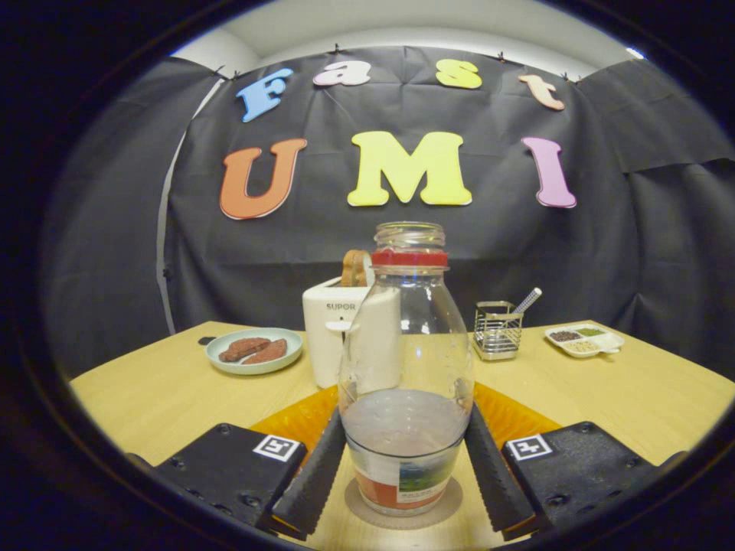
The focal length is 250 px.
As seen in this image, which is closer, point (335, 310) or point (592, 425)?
point (592, 425)

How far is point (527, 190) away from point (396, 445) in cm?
76.2

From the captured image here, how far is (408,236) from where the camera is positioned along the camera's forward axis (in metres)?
0.093

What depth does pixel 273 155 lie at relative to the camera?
68.7cm

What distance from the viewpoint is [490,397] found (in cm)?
9.9

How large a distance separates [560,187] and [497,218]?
278mm

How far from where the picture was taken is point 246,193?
0.697 m

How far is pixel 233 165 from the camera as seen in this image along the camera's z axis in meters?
0.707

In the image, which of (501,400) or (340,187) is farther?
(340,187)

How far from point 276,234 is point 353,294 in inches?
18.81

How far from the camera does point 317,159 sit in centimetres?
66.6

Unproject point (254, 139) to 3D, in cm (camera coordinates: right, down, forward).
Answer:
(-42.4, -54.9, 70.2)

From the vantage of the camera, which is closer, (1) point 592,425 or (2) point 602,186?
(1) point 592,425

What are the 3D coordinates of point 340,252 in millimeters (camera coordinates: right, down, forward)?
(-72, -67, 650)

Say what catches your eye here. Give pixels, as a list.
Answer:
- round coaster (404, 514)

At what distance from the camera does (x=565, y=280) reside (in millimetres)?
576

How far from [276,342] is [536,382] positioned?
0.456 meters

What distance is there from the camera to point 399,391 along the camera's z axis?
0.081 m
